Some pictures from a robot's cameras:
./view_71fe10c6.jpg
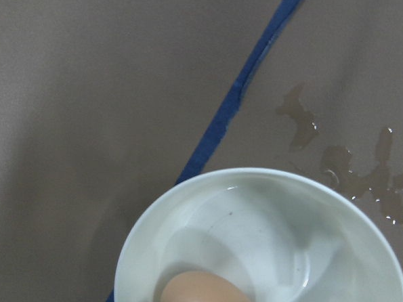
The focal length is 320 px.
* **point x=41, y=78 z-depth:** 188 millimeters
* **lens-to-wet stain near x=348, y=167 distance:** 161 millimeters
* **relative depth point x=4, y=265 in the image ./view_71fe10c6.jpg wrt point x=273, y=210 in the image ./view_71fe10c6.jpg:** 39 millimeters
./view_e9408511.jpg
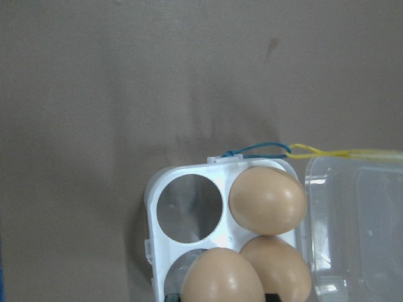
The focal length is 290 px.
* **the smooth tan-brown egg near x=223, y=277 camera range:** 141 millimeters
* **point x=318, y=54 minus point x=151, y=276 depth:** 45 millimeters
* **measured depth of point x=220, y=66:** 217 millimeters
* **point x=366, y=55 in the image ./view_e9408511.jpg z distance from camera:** 261 millimeters
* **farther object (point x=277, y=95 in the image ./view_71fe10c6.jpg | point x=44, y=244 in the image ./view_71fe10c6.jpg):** Point x=44, y=244 in the image ./view_71fe10c6.jpg
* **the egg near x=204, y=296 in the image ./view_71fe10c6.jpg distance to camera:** 155 millimeters
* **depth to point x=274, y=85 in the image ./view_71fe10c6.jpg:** 164 millimeters
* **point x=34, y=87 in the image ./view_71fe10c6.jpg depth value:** 190 millimeters
